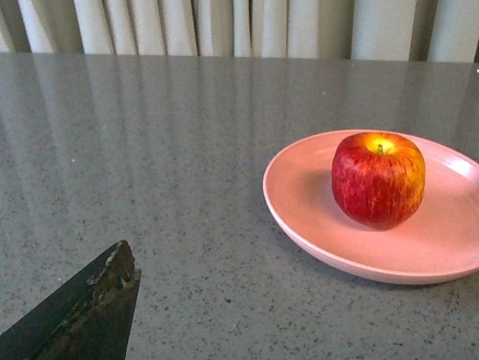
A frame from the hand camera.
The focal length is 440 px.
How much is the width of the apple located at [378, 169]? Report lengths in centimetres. 6.7 centimetres
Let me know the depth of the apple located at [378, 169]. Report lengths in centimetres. 30.2 centimetres
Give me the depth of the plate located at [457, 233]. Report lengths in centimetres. 33.5 centimetres
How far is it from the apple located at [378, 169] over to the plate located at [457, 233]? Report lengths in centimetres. 9.1 centimetres
